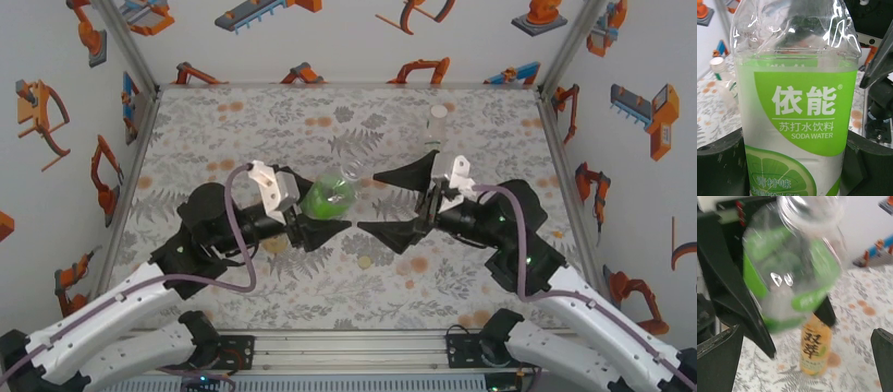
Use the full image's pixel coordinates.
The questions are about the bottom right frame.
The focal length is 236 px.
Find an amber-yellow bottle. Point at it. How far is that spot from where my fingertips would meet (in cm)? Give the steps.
Where the fingertips would meet: at (806, 332), depth ≈ 14.9 cm
Amber-yellow bottle: at (815, 348), depth ≈ 45.4 cm
Ahead = object depth − fingertip depth = 45.4 − 14.9 = 30.5 cm
Right of the fingertips ≈ 1.3 cm
Down from the fingertips ≈ 7.0 cm
Total distance = √(ahead² + right² + down²) = √(30.5² + 1.3² + 7.0²) = 31.3 cm
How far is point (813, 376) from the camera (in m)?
0.532
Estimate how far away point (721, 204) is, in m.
0.192
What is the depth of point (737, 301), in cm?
18.7
